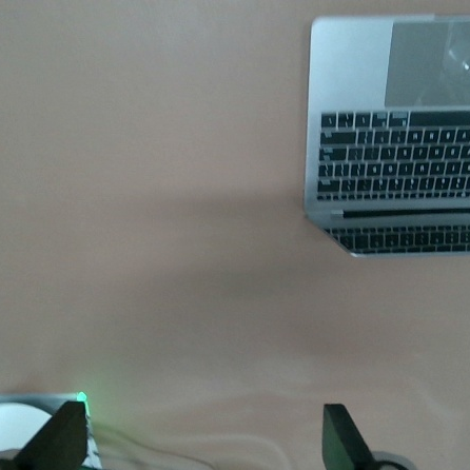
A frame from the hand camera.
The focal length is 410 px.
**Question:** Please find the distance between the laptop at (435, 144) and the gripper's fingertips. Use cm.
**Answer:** ~43.4 cm

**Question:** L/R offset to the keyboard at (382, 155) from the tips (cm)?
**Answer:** right 18.3 cm

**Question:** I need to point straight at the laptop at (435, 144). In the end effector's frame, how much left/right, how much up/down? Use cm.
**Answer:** right 24.4 cm; up 16.5 cm

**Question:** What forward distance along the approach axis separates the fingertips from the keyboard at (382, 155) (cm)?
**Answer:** ~32.0 cm

